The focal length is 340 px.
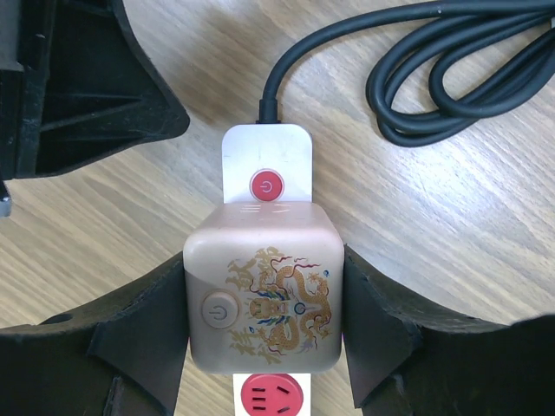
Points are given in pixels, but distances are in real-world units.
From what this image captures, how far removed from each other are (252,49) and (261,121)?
0.142ft

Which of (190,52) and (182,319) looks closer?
(182,319)

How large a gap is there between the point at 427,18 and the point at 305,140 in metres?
0.085

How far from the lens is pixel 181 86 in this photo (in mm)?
197

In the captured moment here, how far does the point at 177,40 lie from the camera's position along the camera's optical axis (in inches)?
7.52

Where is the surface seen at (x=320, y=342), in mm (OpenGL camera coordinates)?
(15, -47, -123)

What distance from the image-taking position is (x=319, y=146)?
19.7cm

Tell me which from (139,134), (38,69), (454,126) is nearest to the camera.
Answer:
(38,69)

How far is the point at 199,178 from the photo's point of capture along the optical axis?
0.211 meters

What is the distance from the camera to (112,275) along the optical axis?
23.8cm

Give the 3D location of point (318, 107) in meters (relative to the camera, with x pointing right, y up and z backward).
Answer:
(0.022, 0.058, -0.191)

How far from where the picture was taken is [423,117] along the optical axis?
0.588ft

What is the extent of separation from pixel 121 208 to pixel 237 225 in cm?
13.4

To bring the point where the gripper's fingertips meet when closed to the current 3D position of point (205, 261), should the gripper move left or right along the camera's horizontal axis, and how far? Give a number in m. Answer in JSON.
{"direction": "left", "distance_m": 0.020}

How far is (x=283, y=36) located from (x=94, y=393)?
0.588ft

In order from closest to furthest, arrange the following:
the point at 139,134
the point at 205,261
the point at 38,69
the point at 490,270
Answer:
the point at 38,69, the point at 205,261, the point at 139,134, the point at 490,270

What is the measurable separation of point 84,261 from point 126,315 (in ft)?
0.617

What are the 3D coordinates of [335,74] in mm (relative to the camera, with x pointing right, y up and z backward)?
(31, 74, -186)

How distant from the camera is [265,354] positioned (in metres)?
0.124

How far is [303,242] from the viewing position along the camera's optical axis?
0.115m

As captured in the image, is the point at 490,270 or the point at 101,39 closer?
the point at 101,39

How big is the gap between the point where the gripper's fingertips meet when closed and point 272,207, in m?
0.022

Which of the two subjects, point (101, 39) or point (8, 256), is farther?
point (8, 256)

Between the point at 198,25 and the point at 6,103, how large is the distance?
12.6 centimetres

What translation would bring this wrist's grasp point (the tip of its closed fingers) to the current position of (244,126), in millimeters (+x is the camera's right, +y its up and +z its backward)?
(-12, 60, -18)

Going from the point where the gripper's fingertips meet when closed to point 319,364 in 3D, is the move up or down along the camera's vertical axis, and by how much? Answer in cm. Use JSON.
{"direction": "down", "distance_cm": 3.7}

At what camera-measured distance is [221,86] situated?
19.5cm
